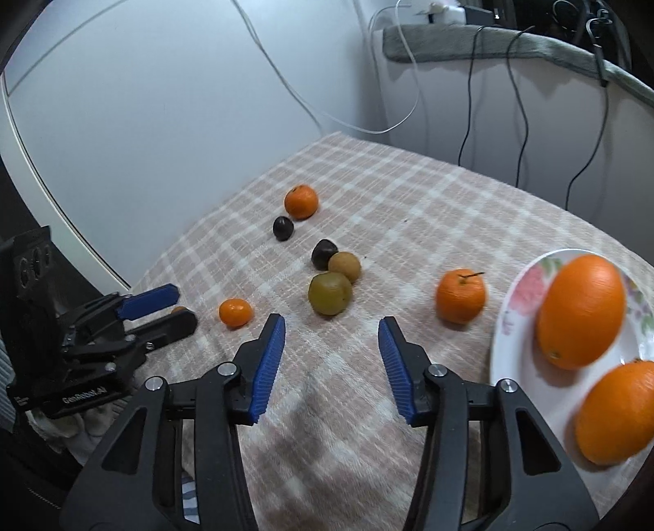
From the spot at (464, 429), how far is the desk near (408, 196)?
24.5 centimeters

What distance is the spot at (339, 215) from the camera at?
27.0 centimeters

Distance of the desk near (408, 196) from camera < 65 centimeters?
yes

